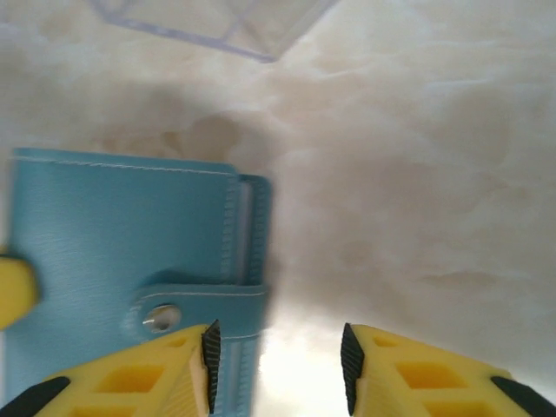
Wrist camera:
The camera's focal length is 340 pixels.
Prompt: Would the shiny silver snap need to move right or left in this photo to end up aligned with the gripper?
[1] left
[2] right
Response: 2

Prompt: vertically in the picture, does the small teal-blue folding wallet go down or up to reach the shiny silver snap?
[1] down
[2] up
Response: 1

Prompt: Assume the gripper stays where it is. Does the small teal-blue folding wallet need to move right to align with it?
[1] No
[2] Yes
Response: 2

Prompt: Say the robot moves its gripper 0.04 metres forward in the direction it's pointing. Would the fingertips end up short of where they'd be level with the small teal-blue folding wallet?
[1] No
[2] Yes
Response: 1

